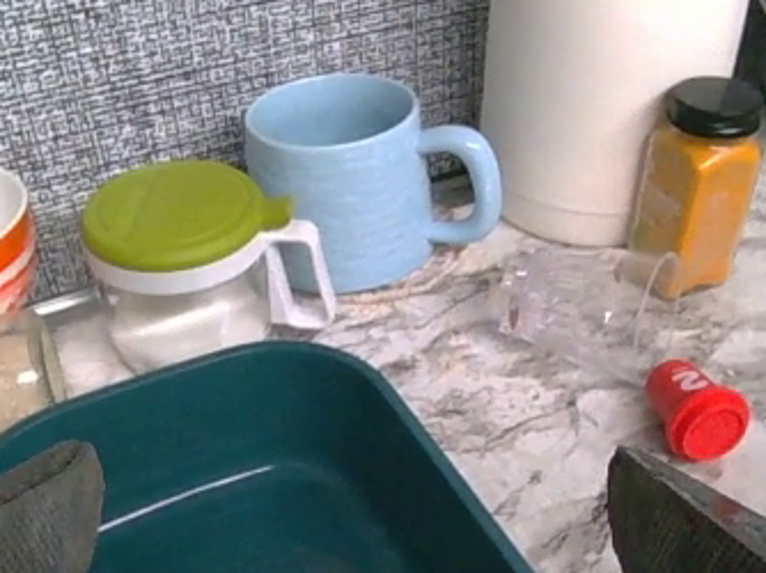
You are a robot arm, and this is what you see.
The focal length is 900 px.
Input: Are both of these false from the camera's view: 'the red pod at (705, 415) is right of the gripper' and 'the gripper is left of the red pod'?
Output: No.
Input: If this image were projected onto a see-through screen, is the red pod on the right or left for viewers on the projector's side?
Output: Right.
